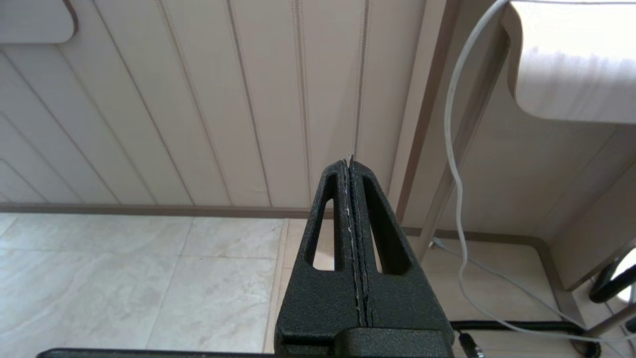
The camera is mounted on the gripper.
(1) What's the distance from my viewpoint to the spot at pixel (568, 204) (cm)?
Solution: 80.8 centimetres.
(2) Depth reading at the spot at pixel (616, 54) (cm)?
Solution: 23.5 centimetres.
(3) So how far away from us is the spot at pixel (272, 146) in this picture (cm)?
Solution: 81.8 centimetres.
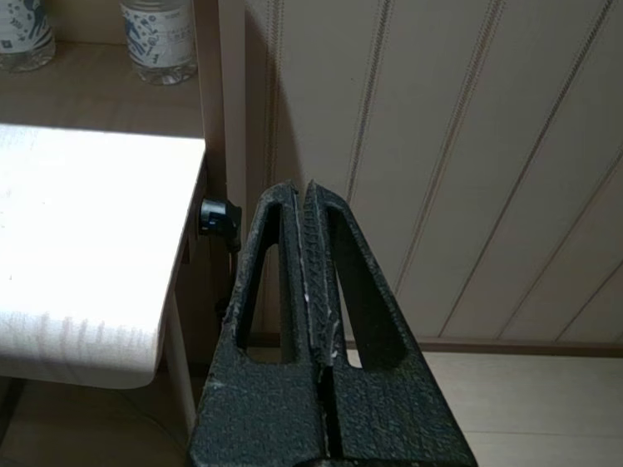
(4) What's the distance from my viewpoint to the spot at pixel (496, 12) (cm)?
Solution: 58.7 centimetres.
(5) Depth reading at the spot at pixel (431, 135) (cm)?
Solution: 70.6 centimetres.
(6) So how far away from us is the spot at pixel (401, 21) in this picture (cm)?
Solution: 57.2 centimetres.
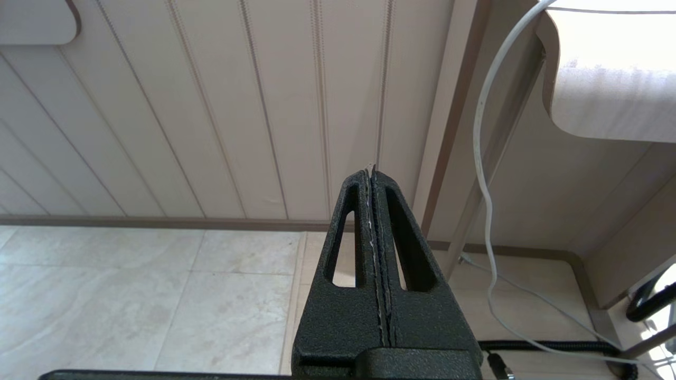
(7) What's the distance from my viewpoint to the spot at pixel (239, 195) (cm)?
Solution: 92.1 centimetres.
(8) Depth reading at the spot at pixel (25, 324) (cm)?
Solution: 84.7 centimetres.
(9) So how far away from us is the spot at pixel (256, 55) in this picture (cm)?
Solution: 63.4 centimetres.
